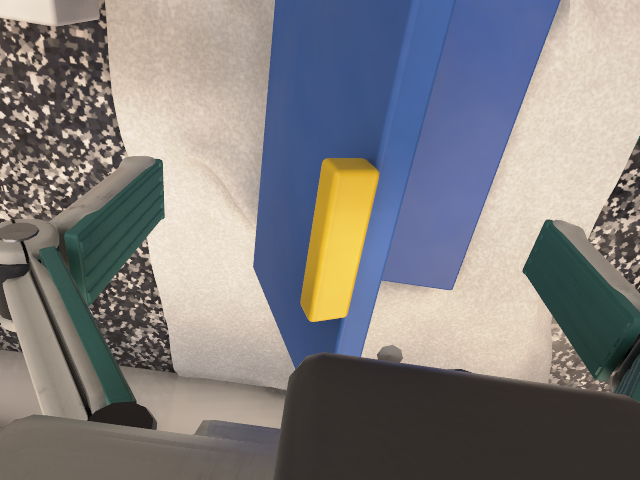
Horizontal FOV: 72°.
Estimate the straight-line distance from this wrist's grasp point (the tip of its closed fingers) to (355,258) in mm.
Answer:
26

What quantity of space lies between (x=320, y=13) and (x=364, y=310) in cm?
11.6

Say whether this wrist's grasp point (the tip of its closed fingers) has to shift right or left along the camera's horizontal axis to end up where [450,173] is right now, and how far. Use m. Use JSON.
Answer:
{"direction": "right", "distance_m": 0.068}

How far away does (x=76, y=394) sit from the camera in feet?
0.26

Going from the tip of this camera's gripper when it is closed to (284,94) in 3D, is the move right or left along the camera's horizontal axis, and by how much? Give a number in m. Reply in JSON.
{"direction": "left", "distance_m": 0.029}

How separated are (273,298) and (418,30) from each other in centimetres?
17.6

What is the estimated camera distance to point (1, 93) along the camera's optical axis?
1.043ft

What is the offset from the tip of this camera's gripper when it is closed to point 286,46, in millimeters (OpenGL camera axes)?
(-28, 83, -38)

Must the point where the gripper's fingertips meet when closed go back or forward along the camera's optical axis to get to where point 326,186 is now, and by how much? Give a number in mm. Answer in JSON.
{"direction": "back", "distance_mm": 35}

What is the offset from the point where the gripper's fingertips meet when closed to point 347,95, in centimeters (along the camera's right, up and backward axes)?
(-0.2, 4.1, 1.7)

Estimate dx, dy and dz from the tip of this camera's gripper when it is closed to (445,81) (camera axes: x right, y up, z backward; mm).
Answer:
(57, 78, -72)

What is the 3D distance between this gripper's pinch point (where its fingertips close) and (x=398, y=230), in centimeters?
12.7

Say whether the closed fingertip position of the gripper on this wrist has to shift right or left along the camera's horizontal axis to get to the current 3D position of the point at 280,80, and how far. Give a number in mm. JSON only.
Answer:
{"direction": "left", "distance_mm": 32}

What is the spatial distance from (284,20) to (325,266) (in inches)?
5.12

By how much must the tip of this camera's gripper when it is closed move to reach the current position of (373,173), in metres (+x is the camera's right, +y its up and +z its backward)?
(0.004, 0.011, 0.036)

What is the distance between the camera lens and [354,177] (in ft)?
0.44

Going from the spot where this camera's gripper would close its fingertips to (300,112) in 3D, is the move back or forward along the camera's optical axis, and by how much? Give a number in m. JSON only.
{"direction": "forward", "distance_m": 0.027}

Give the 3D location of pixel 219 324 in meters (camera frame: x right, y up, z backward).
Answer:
(-0.094, -0.079, -0.415)

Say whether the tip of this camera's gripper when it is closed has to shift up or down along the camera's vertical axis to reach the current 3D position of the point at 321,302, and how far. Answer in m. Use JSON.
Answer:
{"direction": "down", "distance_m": 0.031}

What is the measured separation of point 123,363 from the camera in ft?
1.49
